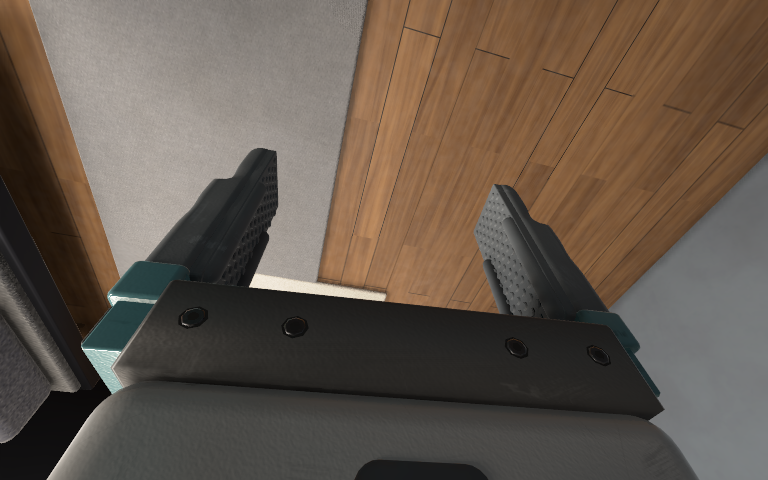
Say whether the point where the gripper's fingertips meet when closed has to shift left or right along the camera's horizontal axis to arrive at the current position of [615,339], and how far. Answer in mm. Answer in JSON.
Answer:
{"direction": "right", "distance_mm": 50}

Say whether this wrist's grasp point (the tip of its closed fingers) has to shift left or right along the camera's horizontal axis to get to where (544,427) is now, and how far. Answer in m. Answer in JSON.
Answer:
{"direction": "right", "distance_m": 0.026}

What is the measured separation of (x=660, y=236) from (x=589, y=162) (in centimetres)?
65.6

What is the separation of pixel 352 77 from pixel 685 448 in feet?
6.996

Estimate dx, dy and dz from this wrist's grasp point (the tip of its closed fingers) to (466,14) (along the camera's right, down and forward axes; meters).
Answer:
(0.271, -0.720, 0.934)

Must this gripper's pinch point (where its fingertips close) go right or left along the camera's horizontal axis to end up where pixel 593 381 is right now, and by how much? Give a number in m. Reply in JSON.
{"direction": "right", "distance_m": 0.040}

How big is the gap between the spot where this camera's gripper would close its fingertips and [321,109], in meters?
1.208

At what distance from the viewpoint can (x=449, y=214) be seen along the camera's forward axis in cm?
157.3

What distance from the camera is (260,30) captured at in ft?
3.555

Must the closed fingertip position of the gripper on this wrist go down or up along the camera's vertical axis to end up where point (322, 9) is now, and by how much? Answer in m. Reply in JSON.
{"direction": "up", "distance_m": 0.712}

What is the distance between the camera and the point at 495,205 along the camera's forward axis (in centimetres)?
14.2

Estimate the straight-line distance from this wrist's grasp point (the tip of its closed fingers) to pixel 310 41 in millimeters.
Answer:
1175

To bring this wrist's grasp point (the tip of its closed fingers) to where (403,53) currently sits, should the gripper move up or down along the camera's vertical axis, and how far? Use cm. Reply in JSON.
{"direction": "up", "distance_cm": 63.0}

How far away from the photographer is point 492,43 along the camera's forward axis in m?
1.138

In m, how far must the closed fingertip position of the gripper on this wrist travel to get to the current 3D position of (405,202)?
1.389

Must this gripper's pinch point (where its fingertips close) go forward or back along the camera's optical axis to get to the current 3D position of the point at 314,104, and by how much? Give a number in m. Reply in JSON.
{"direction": "forward", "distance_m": 1.077}

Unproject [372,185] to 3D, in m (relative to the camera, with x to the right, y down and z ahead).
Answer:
(-0.051, -0.243, 1.473)

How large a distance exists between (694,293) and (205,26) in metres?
2.316

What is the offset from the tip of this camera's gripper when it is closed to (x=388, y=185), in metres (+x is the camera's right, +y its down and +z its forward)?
(0.020, -0.222, 1.321)

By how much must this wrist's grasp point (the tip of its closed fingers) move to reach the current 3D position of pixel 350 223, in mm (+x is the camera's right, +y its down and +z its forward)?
(-162, -59, 1447)
